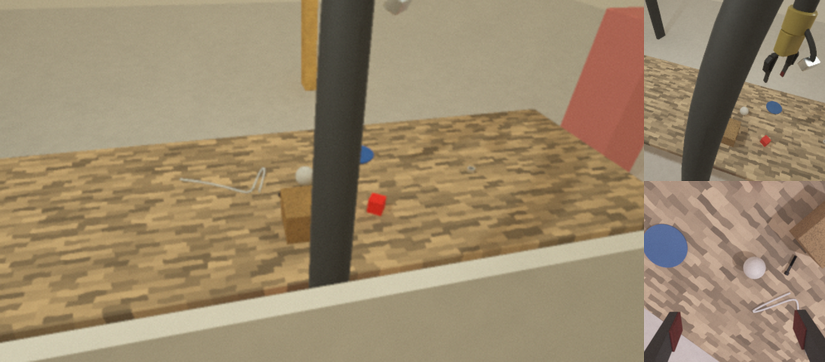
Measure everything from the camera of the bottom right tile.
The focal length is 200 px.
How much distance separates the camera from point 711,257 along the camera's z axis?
400mm

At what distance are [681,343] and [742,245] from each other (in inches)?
42.36

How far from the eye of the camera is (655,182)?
13.68 inches

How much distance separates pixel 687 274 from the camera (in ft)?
1.363

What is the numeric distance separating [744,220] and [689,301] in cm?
20.9

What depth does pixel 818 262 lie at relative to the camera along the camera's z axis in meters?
0.334

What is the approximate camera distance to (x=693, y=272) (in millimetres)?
413

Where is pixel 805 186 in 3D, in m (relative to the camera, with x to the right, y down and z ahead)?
(0.122, -0.146, 0.346)

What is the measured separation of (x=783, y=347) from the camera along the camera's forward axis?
48.9cm

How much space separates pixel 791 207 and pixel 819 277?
0.517 ft

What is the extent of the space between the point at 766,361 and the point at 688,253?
0.332 meters

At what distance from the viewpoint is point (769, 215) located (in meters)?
0.366

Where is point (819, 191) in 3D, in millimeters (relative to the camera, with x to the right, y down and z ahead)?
(148, -140, 349)

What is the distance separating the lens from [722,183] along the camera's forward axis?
0.346m

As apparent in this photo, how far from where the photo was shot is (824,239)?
318 millimetres

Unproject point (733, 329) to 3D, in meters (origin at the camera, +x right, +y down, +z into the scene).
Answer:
(-0.002, 0.135, 0.469)

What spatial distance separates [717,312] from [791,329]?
178mm
